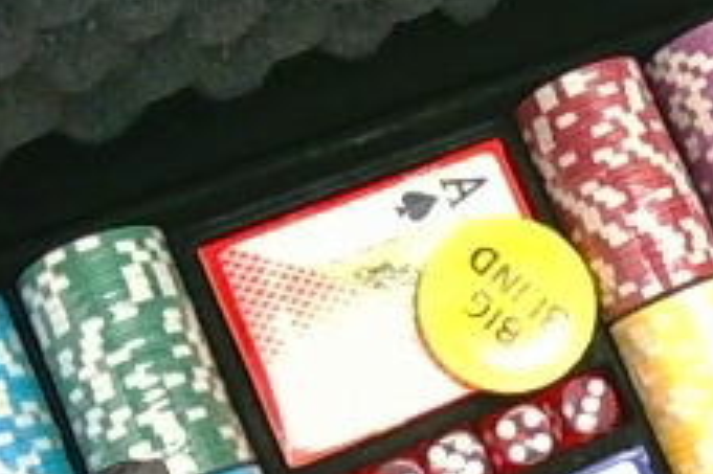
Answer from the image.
Question: What does the yellow button at (500, 293) measure across, in mm?
Answer: About 50 mm.

Question: Tell me how far into the scene the yellow button at (500, 293) sits, measured from the camera. (Unit: mm)
Answer: About 343 mm from the camera.

